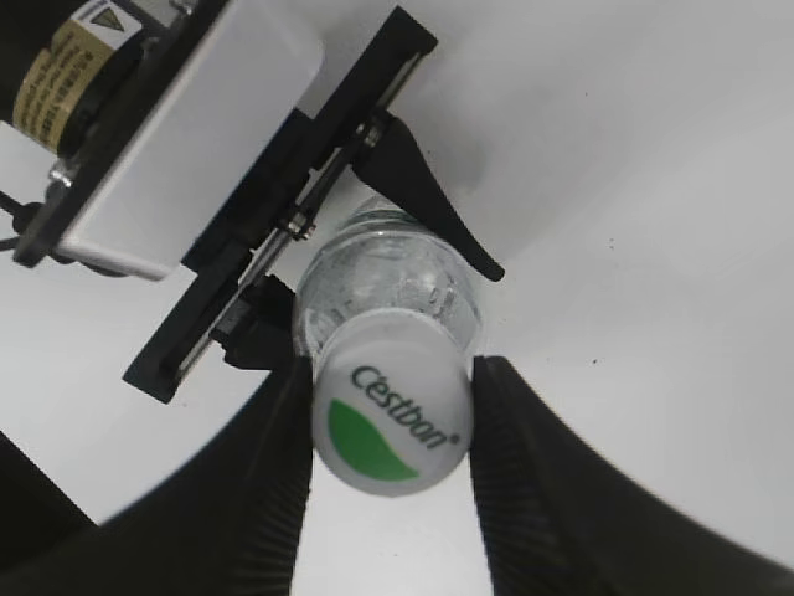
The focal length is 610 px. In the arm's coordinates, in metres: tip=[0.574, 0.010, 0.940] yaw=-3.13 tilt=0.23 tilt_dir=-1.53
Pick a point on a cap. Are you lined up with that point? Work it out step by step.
Cap: at (393, 419)
Going straight down, the gripper lands at: (394, 402)
Error right in the picture: about 0.000 m
Error up in the picture: about 0.000 m
Picture right, in the arm's axes = (cos(yaw), sin(yaw)) = (cos(-3.13), sin(-3.13)) = (-1.000, -0.012)
Picture up, in the arm's axes = (-sin(yaw), cos(yaw)) = (0.012, -1.000)
Move = error right * picture right + error up * picture up = 0.000 * (-1.000, -0.012) + 0.000 * (0.012, -1.000) = (0.000, 0.000) m
Goal = tip + move = (0.574, 0.010) + (0.000, 0.000) = (0.574, 0.010) m
Length of the move = sqrt(0.000^2 + 0.000^2) = 0.000 m
Lined up (within 0.02 m)? 0.000 < 0.02, so yes
